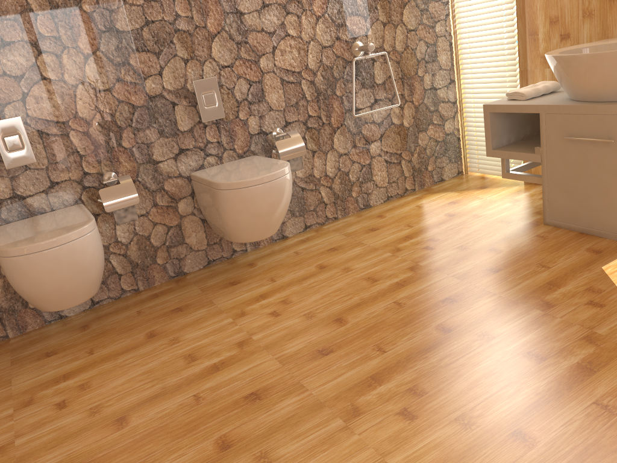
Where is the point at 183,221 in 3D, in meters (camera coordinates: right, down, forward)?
(-0.63, -0.05, 2.68)

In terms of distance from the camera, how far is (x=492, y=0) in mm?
2996

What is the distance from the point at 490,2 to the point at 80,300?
2.67 m

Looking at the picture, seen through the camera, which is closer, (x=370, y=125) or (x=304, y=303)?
(x=304, y=303)

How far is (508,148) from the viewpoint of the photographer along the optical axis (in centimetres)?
266

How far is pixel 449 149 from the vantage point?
3.46 m

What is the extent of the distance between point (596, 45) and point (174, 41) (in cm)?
191

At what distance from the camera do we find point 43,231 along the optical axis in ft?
6.75

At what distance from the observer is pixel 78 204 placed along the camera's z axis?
7.94ft

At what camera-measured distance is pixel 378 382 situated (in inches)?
64.5

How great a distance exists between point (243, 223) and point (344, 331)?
2.41ft

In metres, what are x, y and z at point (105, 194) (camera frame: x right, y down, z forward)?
(-0.89, -0.16, 2.34)

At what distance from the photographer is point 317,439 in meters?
1.45

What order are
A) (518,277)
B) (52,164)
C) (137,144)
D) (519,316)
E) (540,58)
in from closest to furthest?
1. (519,316)
2. (518,277)
3. (52,164)
4. (137,144)
5. (540,58)

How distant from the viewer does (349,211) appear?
10.4ft

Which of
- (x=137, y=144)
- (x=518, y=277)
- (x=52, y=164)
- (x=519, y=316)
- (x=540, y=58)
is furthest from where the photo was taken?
(x=540, y=58)

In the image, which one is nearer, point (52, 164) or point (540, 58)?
point (52, 164)

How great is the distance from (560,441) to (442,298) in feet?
2.66

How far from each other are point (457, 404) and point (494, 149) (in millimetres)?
1601

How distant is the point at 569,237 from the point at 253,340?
57.7 inches

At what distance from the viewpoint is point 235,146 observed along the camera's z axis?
108 inches

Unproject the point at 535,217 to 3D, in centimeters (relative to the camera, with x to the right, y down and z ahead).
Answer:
(113, -7, 266)
